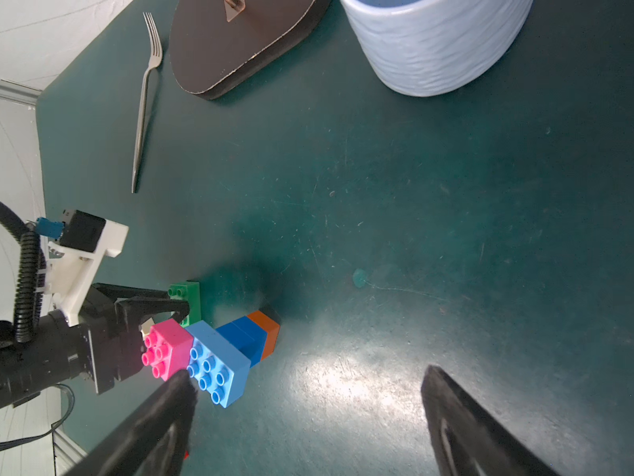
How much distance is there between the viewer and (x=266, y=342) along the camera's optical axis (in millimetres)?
258

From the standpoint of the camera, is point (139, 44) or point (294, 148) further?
point (139, 44)

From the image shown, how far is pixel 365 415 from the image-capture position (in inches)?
9.20

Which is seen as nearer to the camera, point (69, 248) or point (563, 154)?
point (563, 154)

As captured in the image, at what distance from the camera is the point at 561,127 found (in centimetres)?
16.9

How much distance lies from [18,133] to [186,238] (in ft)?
1.999

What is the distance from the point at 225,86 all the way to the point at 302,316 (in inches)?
9.55

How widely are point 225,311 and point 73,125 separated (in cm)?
52.1

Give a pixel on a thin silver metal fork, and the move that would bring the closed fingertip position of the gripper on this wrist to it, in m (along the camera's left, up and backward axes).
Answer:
(145, 94), offset (0.248, 0.246, -0.278)

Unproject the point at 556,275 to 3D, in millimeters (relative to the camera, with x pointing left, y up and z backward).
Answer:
(-146, -21, -173)

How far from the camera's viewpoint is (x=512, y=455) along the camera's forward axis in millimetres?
65

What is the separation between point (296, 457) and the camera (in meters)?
0.269

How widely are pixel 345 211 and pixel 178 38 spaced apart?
28.5 centimetres

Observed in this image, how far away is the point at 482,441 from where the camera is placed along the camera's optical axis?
7.2 cm

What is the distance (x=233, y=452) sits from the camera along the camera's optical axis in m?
0.313

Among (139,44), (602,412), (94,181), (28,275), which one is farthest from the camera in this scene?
(94,181)

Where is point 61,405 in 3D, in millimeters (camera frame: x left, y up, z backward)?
(625, -381, -616)

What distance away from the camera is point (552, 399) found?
0.578 feet

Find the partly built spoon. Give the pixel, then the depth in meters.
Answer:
[215, 354], 0.209 meters
